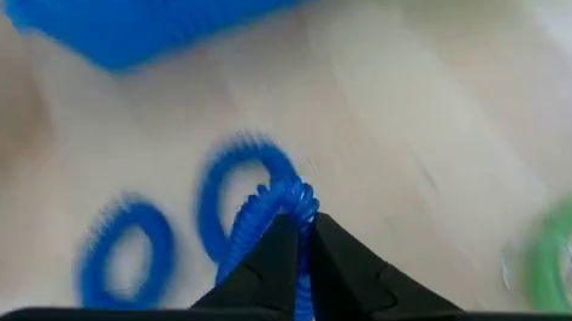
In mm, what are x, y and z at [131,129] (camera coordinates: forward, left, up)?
(192, 78, 16)

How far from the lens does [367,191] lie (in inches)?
6.47

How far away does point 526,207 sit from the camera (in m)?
0.154

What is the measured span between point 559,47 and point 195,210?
17.7 cm

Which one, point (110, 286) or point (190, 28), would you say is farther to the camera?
point (190, 28)

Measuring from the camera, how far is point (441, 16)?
193 mm

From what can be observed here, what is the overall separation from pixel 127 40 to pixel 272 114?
8.1 cm

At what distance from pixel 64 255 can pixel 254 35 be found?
14.2 cm

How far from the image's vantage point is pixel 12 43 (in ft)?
0.749

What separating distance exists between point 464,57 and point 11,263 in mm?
230

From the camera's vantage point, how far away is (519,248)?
0.487 ft

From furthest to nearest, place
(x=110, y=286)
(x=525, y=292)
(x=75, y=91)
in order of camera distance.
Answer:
(x=75, y=91), (x=110, y=286), (x=525, y=292)

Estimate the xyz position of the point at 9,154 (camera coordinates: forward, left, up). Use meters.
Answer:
(0.197, 0.146, 0.003)

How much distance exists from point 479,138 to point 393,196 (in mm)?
44

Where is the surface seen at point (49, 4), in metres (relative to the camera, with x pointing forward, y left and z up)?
(0.152, 0.095, 0.063)

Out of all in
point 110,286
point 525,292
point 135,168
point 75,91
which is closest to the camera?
point 525,292

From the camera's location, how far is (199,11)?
0.612ft

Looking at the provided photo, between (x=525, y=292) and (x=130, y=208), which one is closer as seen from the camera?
(x=525, y=292)

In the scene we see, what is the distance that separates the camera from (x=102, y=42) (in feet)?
0.595

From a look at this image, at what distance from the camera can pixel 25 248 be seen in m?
0.174

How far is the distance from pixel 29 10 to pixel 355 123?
144 millimetres

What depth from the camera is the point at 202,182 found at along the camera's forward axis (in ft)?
0.577

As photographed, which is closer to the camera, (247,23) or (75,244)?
(75,244)
